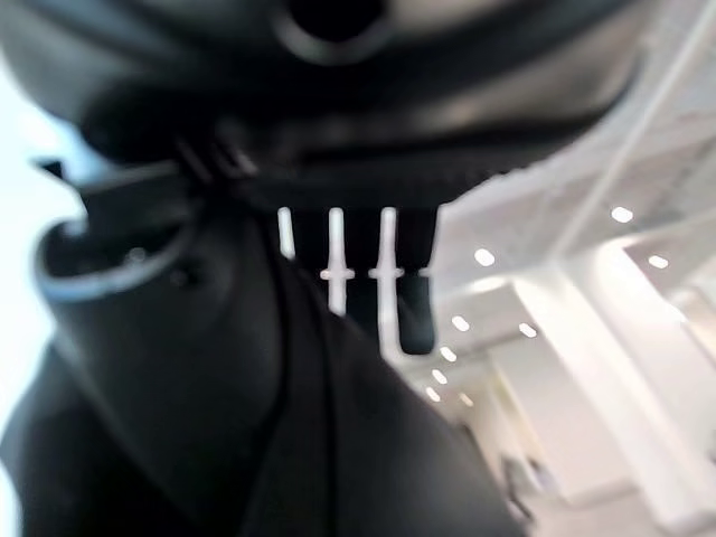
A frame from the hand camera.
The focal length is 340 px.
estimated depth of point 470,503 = 6.1 cm
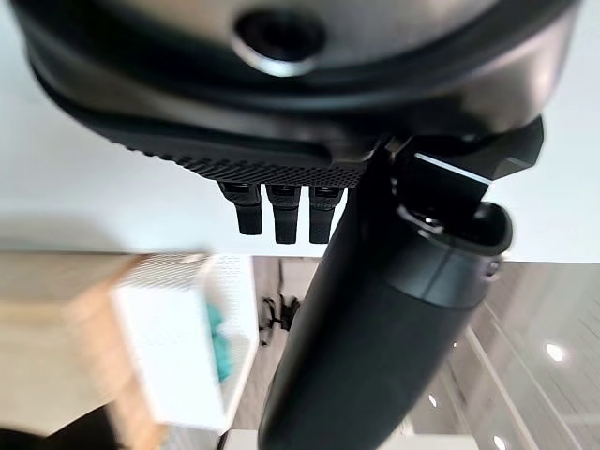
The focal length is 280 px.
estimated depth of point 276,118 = 5.5 cm
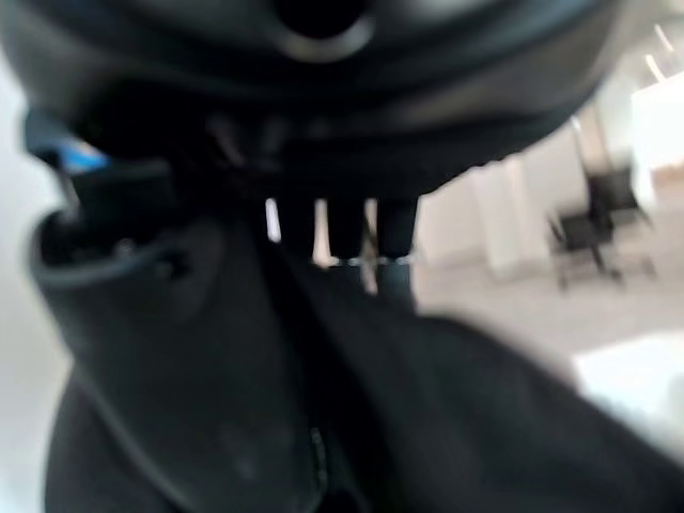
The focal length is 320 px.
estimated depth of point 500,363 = 6.7 cm
